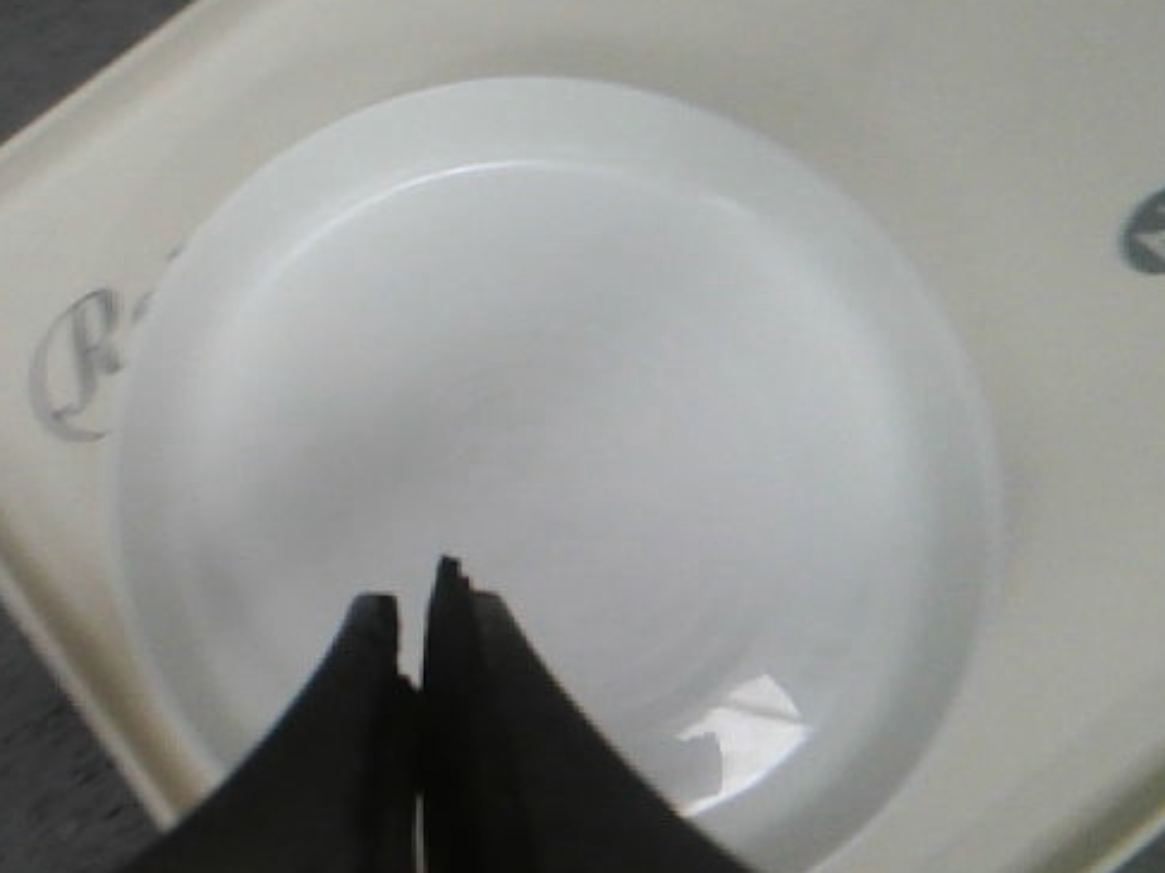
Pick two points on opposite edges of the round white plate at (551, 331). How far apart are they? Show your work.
Physical size ≈ 18.0 cm
Edge pixels: (130, 380), (997, 536)
Size in pixels = √((997 - 130)² + (536 - 380)²) = 881 px
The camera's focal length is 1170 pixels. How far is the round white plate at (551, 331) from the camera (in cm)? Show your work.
Distance = focal length · physical size / size in pixels = 1170 · 18.0 / 881 = 23.9 cm
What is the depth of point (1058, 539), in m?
0.250
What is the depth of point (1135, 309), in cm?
25.8
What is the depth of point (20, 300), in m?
0.276
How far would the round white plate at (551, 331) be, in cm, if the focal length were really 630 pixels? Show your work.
Distance = focal length · physical size / size in pixels = 630 · 18.0 / 881 = 12.9 cm
